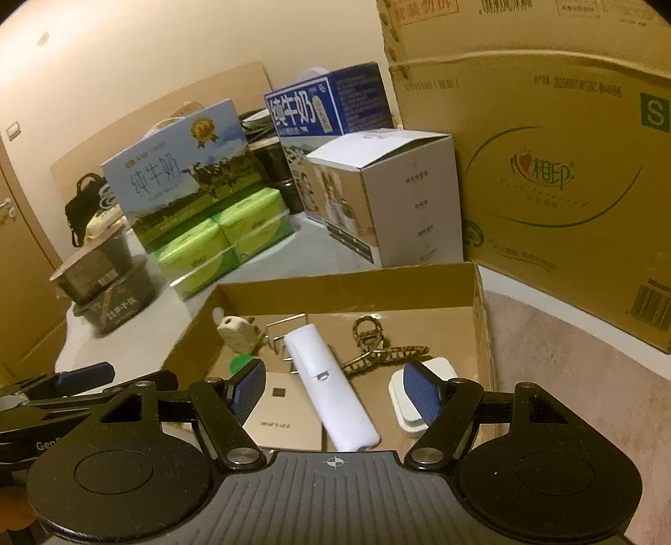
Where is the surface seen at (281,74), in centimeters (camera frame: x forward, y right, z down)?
(140.6, -29.1, -118.0)

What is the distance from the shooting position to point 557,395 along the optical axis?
0.23 m

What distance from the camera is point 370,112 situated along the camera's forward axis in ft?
1.27

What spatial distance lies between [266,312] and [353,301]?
13.0 centimetres

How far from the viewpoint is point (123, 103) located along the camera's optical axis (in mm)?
1125

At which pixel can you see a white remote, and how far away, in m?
(331,394), 0.276 m

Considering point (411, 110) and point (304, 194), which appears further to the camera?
point (304, 194)

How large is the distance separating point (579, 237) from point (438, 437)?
300 millimetres

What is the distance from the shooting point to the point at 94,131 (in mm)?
1090

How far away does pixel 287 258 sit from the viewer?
541mm

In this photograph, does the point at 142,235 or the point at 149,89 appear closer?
the point at 142,235

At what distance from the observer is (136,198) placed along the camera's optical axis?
46.2 centimetres

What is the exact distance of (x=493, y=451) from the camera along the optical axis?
0.05 meters

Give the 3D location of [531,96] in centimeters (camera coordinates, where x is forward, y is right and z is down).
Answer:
(20.2, 17.9, -17.6)

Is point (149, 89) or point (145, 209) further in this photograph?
point (149, 89)

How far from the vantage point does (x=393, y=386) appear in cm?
26.7

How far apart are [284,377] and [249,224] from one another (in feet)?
1.09

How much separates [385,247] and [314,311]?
13.2 cm
